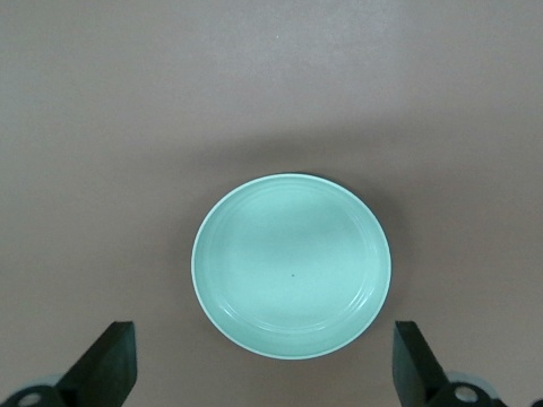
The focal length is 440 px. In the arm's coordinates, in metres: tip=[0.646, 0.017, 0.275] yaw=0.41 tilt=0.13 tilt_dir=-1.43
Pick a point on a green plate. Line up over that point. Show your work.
Green plate: at (291, 257)
Going straight down, the gripper lands at: (291, 172)
Gap right in the image ≈ -0.003 m
Gap up in the image ≈ -0.094 m
Image right, in the arm's axes = (cos(yaw), sin(yaw)) = (cos(0.41), sin(0.41)) = (0.917, 0.399)
Image up, in the arm's axes = (-sin(yaw), cos(yaw)) = (-0.399, 0.917)
Move = gap right * image right + gap up * image up = -0.003 * (0.917, 0.399) + (-0.094) * (-0.399, 0.917) = (0.035, -0.087) m
Goal = tip + move = (0.646, 0.017) + (0.035, -0.087) = (0.681, -0.070) m
Distance to move = sqrt(0.035^2 + (-0.087)^2) = 0.094 m
Lined up before the move (within 0.02 m)? 0.094 >= 0.02, so no
